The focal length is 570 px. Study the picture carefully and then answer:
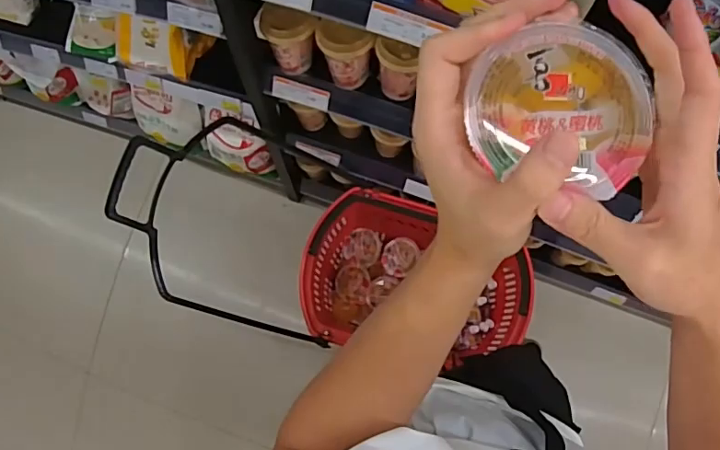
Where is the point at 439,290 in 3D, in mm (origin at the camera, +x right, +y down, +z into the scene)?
(45, 37, 318)

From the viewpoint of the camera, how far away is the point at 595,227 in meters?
0.235

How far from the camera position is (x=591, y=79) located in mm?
248

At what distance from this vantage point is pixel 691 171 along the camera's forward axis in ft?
0.703

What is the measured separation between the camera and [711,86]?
0.203m

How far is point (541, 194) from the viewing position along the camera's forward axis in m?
0.227

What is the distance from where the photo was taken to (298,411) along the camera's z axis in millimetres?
390

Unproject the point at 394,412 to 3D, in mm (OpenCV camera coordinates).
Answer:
(20, 127, 373)

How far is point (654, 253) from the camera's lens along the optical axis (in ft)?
0.740

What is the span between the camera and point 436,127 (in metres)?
0.262

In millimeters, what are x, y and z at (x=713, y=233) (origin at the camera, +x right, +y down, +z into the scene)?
(161, 0, 225)

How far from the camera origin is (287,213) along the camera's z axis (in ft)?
4.848
